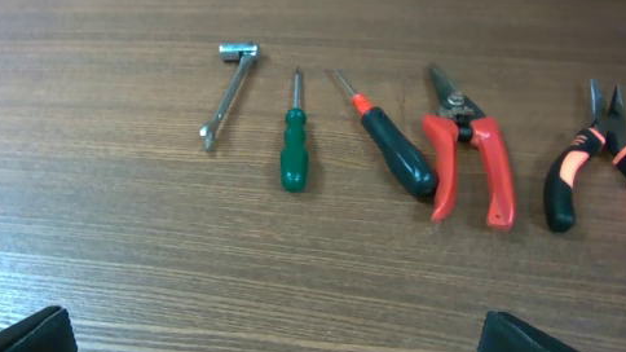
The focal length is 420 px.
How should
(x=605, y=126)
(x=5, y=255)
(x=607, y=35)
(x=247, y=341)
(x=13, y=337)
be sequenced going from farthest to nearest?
(x=607, y=35)
(x=605, y=126)
(x=5, y=255)
(x=247, y=341)
(x=13, y=337)

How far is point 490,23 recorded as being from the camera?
0.419 metres

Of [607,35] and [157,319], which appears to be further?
[607,35]

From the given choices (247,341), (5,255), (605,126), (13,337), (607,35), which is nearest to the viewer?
(13,337)

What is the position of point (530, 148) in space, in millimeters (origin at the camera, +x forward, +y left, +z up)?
(310, -153, 20)

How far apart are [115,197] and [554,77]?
0.359m

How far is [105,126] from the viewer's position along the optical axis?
1.022 ft

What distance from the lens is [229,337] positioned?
213 mm

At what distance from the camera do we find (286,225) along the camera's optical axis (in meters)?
0.258

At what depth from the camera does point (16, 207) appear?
0.259 m

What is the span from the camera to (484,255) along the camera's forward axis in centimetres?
25.1

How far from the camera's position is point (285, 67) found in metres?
0.365

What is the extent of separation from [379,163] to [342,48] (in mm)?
142

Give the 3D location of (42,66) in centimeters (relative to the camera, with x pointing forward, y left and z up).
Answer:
(36.0, 24.6, 10.0)

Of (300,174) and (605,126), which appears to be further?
(605,126)

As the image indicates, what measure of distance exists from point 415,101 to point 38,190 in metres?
0.285

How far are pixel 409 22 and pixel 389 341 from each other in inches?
12.37

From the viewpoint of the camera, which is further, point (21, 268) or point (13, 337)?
point (21, 268)

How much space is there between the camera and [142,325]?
0.701ft

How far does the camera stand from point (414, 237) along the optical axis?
10.10 inches

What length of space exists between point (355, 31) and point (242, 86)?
0.431 ft

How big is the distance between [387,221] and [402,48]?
19.5 cm

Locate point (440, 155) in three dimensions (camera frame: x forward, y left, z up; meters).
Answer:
(0.281, -0.082, 0.013)
